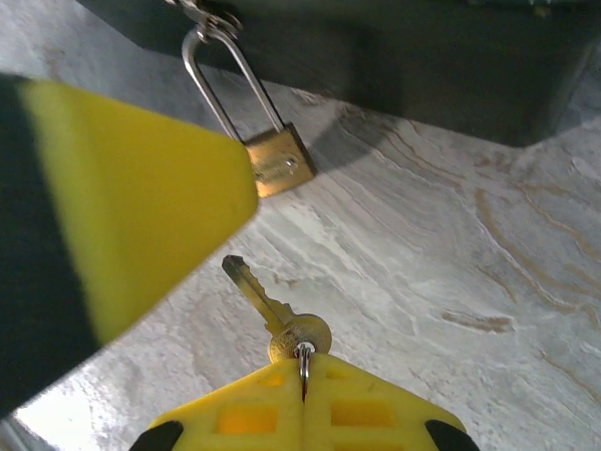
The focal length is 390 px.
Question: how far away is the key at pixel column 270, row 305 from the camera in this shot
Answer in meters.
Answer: 0.098 meters

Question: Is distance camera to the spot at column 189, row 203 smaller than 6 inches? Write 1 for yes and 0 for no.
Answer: 1

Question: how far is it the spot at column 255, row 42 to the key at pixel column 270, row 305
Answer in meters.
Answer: 0.107 meters

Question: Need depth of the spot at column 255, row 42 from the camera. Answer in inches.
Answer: 6.0 inches

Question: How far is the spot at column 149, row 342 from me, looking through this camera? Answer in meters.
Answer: 0.205 meters

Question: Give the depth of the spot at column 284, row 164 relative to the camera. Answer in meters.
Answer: 0.168 meters

